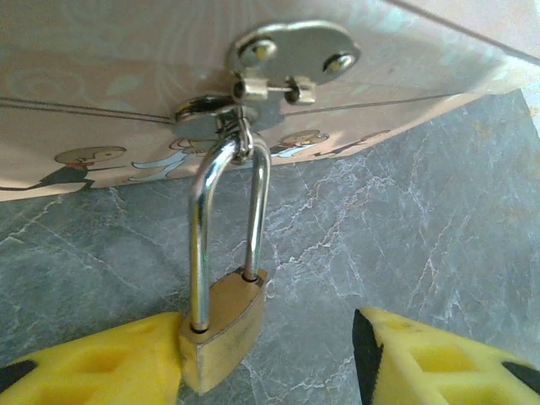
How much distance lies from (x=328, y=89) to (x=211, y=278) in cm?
7.3

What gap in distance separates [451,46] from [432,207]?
0.563 ft

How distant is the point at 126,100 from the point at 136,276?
62 millimetres

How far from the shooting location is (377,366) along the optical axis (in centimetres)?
7.3

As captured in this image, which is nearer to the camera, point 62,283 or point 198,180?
point 198,180

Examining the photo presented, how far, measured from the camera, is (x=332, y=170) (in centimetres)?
16.3

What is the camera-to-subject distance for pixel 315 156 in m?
0.14

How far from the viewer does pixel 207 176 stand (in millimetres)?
63

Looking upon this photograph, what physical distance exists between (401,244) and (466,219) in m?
0.09

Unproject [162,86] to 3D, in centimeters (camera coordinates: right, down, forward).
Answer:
(-1.6, -1.8, 5.0)

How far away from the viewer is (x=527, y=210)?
327mm

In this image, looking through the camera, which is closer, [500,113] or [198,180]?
[198,180]

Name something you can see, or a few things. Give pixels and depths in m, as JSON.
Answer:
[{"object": "pink illustrated tin", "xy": [101, 76], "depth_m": 0.044}, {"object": "metal clasp", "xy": [253, 84], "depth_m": 0.050}, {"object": "grey marbled worktop", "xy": [422, 236], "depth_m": 0.198}, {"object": "thin silvery shackle", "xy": [199, 270], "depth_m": 0.071}]

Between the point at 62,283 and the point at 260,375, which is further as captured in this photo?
the point at 260,375

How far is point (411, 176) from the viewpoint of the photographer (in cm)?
20.7

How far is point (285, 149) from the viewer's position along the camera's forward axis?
112mm

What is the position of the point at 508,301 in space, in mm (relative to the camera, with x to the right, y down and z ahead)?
(184, 75, 249)

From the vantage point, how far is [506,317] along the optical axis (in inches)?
9.46
